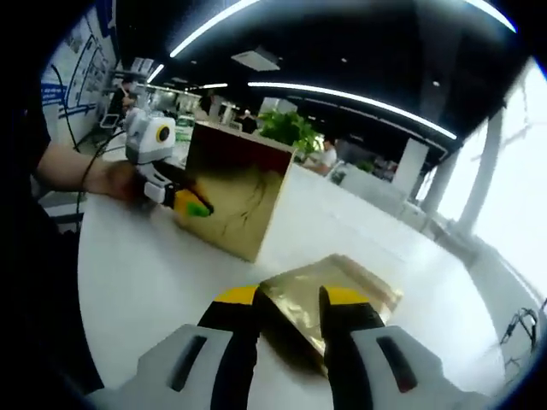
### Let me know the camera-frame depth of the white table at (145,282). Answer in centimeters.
Approx. 13.4 centimeters.

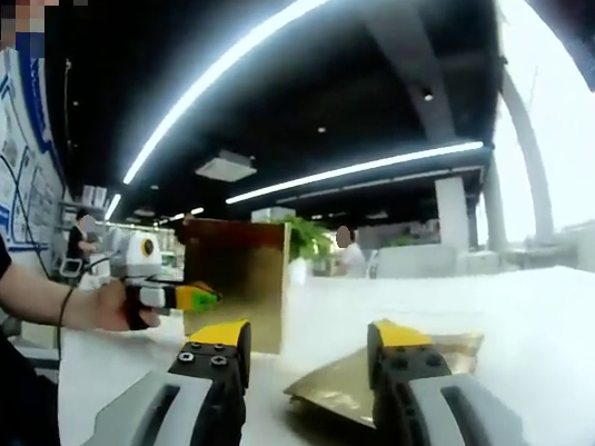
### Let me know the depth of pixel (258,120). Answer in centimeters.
Approx. 318.5 centimeters.

